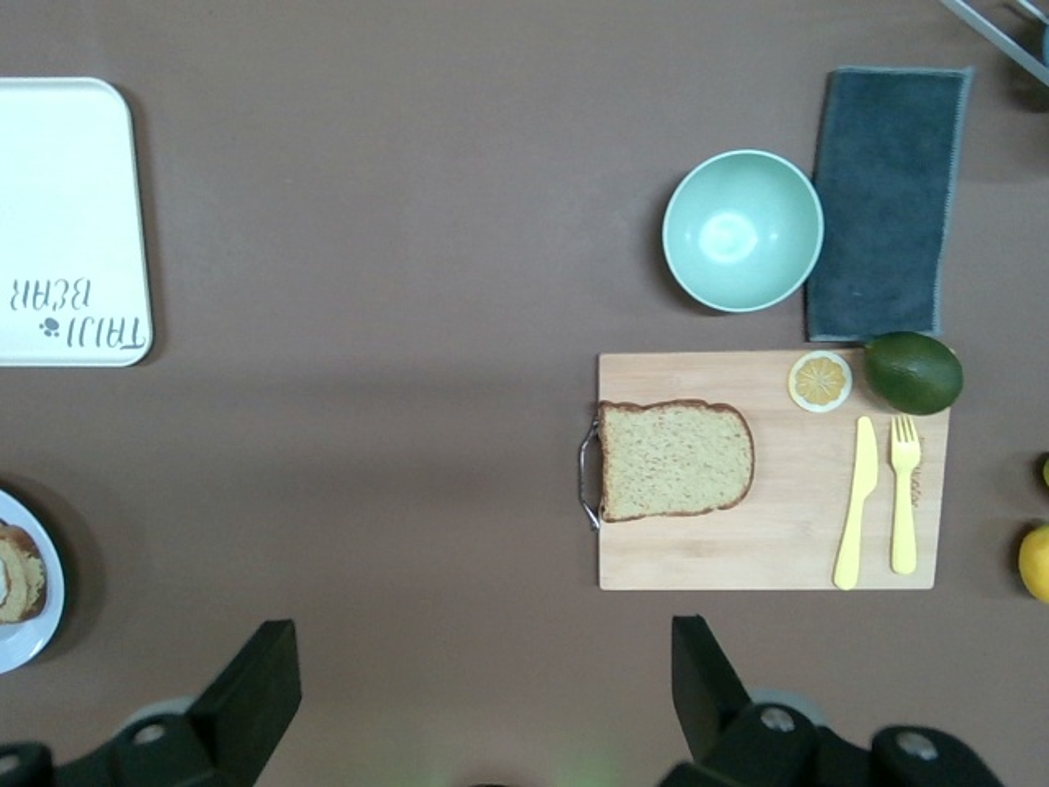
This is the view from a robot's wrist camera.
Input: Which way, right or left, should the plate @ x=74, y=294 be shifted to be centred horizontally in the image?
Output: right
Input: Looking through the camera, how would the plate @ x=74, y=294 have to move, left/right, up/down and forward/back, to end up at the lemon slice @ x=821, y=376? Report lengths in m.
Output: right 0.716 m, down 0.081 m, back 0.025 m
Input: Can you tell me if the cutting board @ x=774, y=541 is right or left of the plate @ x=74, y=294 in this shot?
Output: right
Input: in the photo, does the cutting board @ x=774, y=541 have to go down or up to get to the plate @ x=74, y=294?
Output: up
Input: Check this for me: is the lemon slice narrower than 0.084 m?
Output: yes
